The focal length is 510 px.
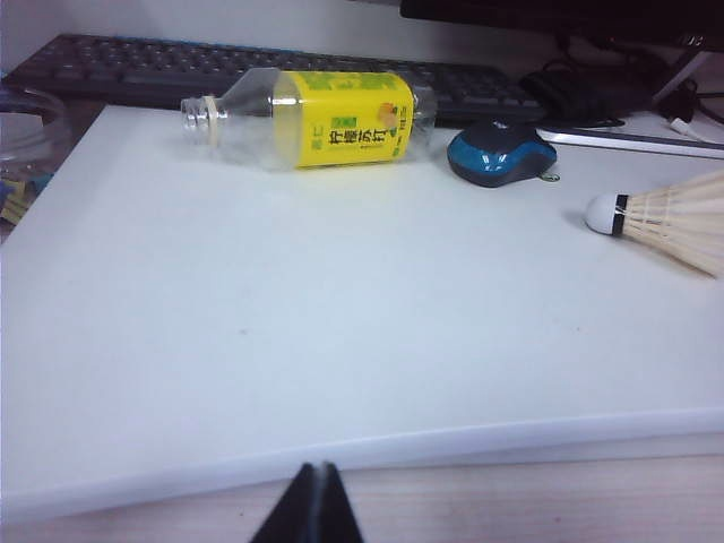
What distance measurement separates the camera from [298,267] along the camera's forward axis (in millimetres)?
275

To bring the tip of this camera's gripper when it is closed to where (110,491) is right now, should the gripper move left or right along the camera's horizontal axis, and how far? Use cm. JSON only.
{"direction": "left", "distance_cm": 7.7}

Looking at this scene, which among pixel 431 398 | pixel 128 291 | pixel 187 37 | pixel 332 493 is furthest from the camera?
pixel 187 37

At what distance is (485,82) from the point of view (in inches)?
19.76

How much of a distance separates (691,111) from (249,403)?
1.984 feet

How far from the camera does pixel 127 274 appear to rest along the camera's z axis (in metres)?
0.25

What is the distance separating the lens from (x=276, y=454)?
18.7cm

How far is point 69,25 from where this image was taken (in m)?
0.49

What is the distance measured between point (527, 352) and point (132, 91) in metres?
0.35

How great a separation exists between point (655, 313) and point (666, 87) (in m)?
0.40

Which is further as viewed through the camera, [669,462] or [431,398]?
[669,462]

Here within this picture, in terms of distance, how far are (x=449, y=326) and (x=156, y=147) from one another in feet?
0.81

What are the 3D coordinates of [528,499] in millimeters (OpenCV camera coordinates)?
(76, 109, 249)

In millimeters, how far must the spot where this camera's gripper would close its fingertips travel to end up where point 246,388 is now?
121

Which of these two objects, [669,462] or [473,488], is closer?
[473,488]

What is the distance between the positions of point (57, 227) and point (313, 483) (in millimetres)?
250

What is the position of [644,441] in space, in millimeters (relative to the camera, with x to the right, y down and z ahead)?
(132, 82, 250)

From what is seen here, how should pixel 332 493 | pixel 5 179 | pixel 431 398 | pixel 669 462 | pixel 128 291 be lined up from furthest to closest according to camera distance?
pixel 5 179, pixel 669 462, pixel 128 291, pixel 431 398, pixel 332 493

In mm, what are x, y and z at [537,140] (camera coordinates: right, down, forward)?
(127, -101, 392)

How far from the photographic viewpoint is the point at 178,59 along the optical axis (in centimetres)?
45.3

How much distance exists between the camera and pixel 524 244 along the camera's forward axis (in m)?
0.33

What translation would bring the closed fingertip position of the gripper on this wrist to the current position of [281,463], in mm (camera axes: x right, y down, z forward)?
(-23, 31, 91)

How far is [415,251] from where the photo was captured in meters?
0.30

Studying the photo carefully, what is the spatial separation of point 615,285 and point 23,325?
0.998ft

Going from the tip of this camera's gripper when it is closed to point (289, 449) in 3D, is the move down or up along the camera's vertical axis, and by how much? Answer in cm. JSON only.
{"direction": "down", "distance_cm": 2.7}

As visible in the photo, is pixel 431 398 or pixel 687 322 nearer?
pixel 431 398

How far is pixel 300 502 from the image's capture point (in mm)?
84
